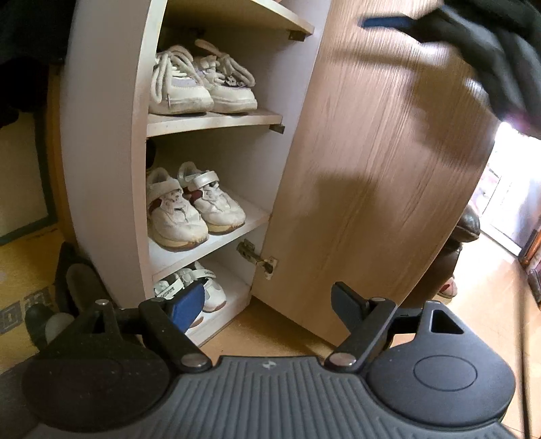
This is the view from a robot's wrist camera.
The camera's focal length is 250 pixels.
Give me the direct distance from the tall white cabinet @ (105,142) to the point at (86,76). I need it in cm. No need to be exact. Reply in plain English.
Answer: Measured point to point, the tall white cabinet @ (105,142) and the point at (86,76) are 13 centimetres apart.
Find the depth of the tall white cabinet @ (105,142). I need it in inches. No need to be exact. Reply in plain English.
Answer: From the lens, the tall white cabinet @ (105,142) is about 9 inches away.
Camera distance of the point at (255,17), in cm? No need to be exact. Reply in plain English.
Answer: From the lens, the point at (255,17) is about 28 centimetres away.
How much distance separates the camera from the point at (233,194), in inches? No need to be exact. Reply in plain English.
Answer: From the viewpoint of this photo, the point at (233,194) is 21 inches away.
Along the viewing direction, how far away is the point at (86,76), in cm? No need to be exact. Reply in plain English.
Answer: Seen from the camera, the point at (86,76) lies at a depth of 23 centimetres.
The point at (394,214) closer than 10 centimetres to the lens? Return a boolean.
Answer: false
